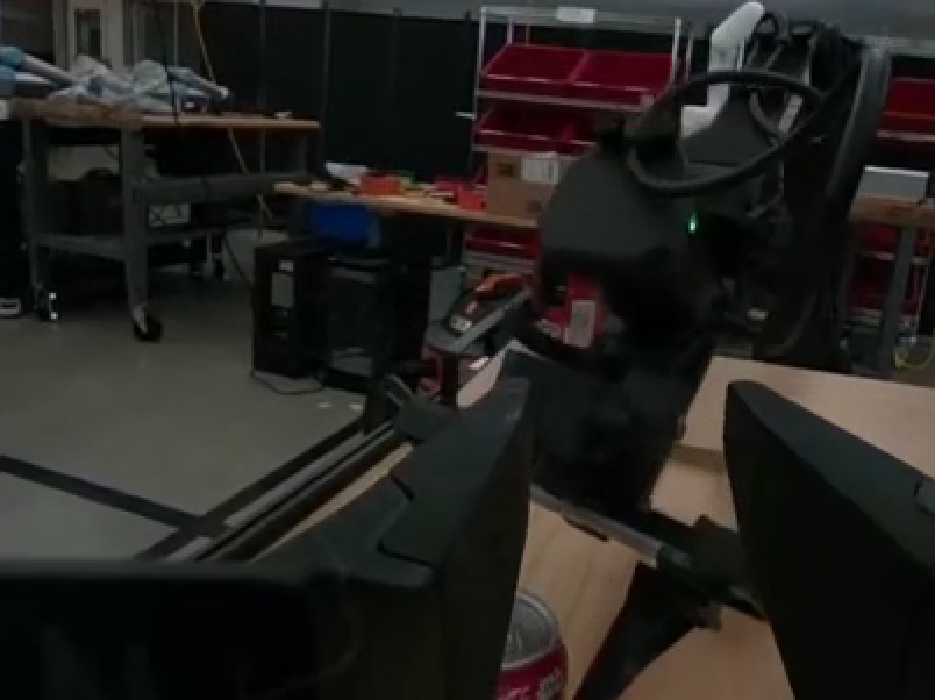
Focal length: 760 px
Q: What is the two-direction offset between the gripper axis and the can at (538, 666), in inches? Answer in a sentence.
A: It's 0.8 inches left and 7.3 inches down.
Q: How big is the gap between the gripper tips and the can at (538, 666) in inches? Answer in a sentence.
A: It measures 8.9 inches.
